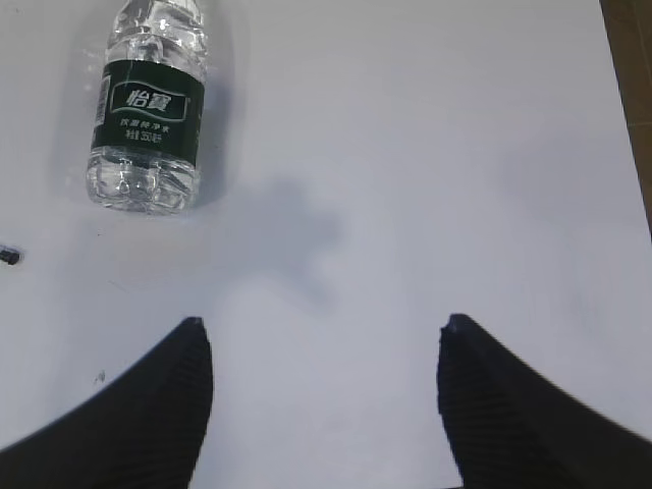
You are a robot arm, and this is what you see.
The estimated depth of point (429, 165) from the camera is 0.36 m.
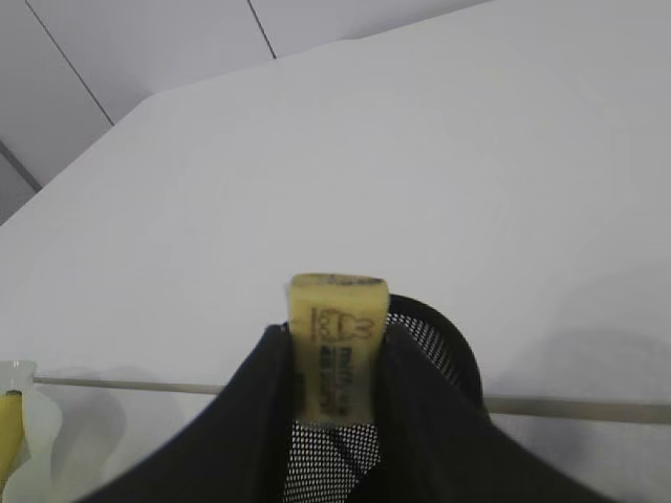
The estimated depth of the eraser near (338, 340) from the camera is 0.11 m.
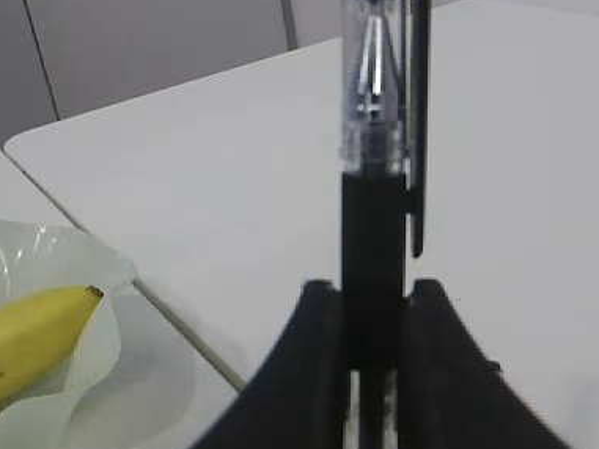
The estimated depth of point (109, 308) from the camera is 0.34 m.
